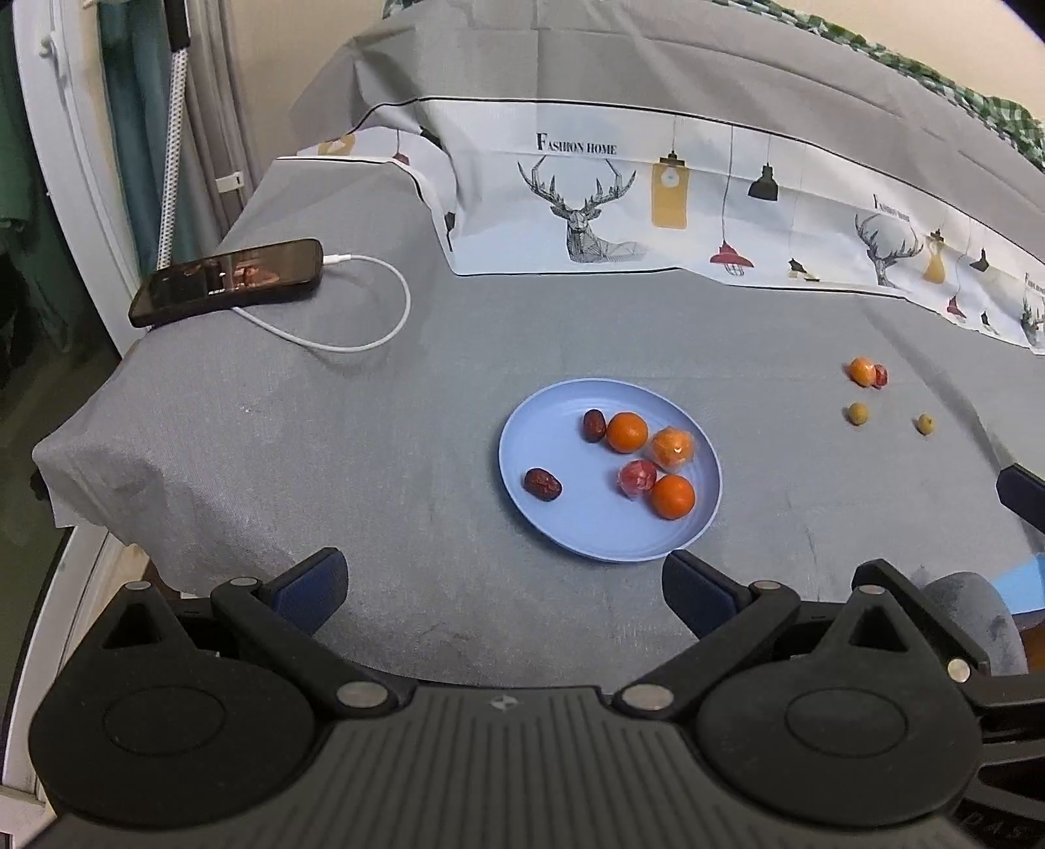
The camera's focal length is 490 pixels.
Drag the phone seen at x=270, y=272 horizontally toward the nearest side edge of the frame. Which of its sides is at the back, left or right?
right

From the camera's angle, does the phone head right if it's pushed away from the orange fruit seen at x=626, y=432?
no

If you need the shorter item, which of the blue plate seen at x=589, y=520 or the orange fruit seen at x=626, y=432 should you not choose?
the blue plate

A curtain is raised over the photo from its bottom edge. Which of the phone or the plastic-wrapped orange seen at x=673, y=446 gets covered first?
the plastic-wrapped orange

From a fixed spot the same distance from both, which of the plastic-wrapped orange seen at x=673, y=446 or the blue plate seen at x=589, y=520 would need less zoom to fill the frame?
the blue plate

